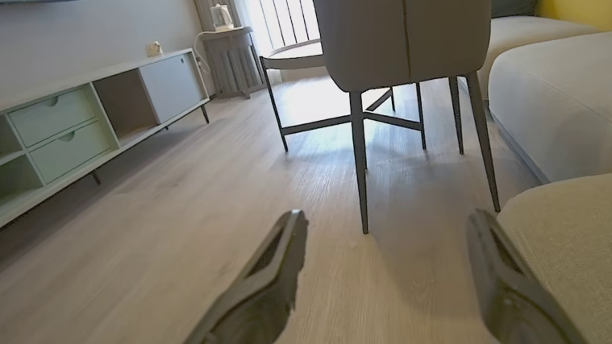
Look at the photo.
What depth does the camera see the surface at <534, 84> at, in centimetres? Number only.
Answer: 104.3
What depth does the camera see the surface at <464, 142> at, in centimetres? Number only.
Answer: 157.3
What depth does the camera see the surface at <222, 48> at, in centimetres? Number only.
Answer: 399.5
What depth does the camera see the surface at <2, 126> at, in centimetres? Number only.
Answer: 168.6
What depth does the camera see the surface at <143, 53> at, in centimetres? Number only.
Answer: 322.8
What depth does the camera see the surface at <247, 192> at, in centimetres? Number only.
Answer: 170.2
